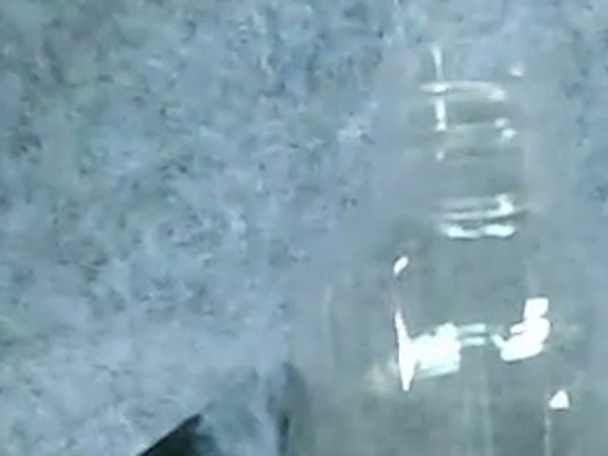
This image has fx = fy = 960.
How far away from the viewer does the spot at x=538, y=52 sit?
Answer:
The camera is 0.113 m from the spot at x=538, y=52.
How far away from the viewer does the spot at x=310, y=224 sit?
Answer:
The camera is 0.125 m from the spot at x=310, y=224.
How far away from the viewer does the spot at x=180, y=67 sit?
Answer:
The camera is 0.117 m from the spot at x=180, y=67.
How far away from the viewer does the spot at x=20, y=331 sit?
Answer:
The camera is 0.138 m from the spot at x=20, y=331.
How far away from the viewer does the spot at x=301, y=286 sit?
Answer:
The camera is 0.129 m from the spot at x=301, y=286.
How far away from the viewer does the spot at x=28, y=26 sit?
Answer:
The camera is 0.116 m from the spot at x=28, y=26.
